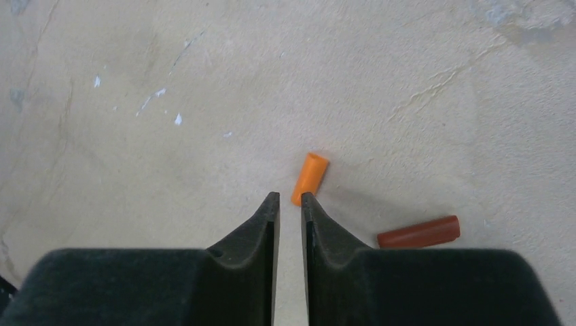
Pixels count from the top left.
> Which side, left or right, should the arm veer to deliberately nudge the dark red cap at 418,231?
right
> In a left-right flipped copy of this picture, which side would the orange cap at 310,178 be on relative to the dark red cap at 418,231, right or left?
right
